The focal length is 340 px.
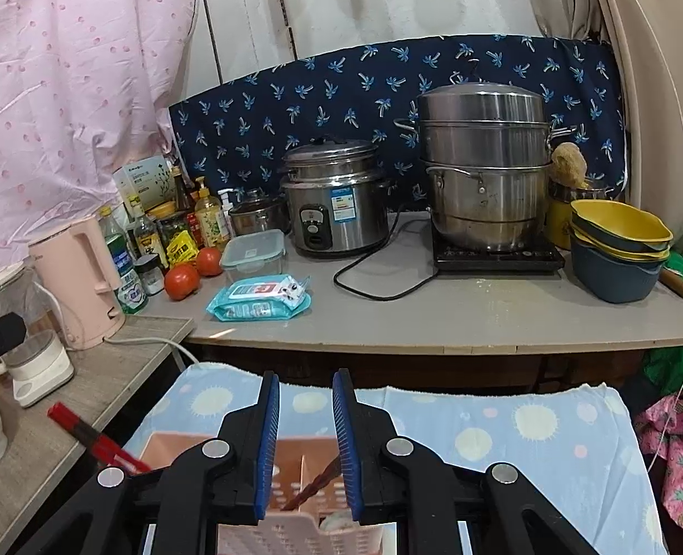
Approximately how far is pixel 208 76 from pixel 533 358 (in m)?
1.29

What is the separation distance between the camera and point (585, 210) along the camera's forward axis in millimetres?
584

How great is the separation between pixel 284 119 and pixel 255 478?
105.1 cm

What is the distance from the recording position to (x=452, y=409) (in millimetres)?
406

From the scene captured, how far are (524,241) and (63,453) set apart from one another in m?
0.87

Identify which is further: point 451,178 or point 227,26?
point 227,26

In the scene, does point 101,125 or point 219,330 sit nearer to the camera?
point 219,330

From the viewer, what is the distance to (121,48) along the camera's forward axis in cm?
69.7

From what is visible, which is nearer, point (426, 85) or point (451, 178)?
point (451, 178)

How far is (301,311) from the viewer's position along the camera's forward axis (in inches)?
24.67

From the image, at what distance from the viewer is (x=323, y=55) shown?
0.84m

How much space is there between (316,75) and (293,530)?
1.02 m

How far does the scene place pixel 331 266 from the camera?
790 mm

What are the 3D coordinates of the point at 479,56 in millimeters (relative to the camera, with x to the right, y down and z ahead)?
(391, -604, 752)

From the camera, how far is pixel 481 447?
34.4cm

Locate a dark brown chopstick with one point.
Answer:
[311,485]

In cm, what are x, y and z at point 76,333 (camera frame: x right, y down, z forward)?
(-51.4, 10.3, 52.3)

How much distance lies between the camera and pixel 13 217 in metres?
0.50
